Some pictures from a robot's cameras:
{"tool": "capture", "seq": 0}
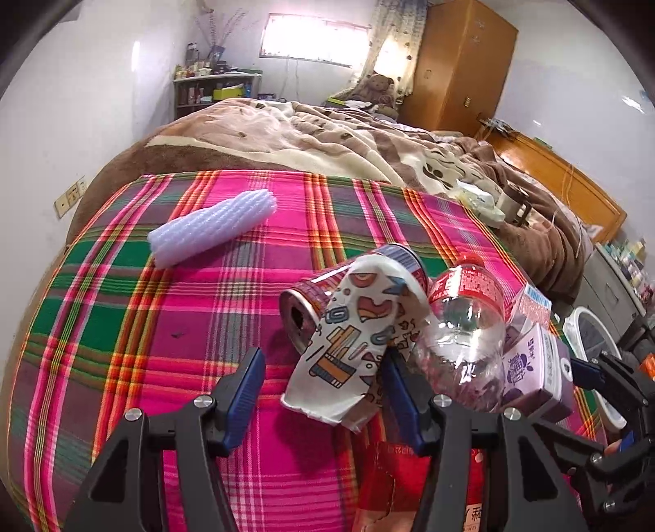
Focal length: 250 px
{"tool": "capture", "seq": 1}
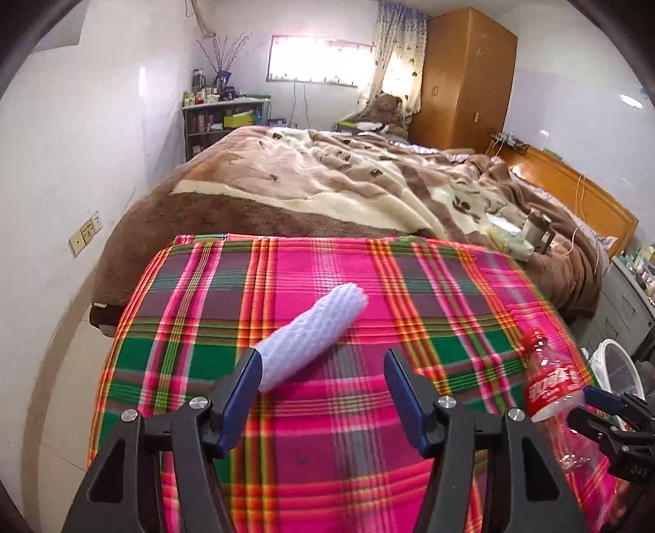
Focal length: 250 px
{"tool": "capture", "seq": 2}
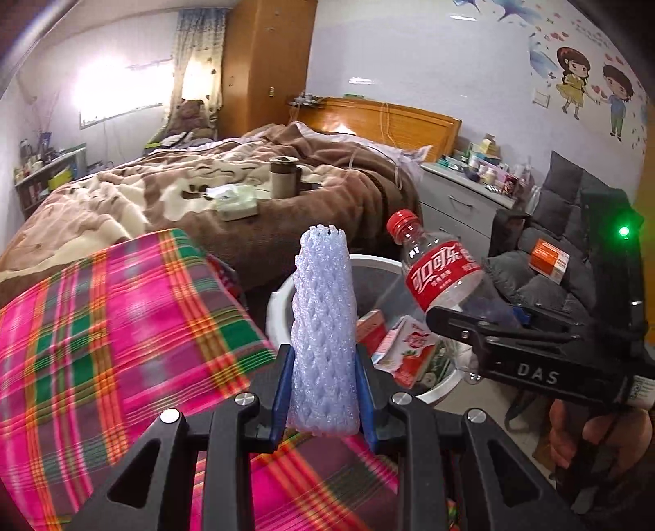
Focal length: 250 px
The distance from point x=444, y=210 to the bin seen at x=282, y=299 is 32.9 inches.
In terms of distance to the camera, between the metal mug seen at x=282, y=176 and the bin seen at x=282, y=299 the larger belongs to the metal mug.
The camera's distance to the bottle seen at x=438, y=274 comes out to 6.7 inches.
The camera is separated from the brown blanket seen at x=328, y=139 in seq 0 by 25.7 inches.
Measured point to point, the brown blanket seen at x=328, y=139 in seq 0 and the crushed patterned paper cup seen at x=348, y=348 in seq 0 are 28.3 inches apart.
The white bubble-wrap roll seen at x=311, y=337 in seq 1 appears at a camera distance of 6.7 inches.
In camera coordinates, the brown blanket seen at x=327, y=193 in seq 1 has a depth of 21.9 inches.
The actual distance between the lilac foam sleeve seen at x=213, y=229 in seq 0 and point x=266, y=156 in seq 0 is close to 14.6 inches.
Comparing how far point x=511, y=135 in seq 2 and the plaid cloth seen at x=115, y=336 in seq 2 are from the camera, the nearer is the plaid cloth seen at x=115, y=336 in seq 2.
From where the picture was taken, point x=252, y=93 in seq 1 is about 70.0 inches away.
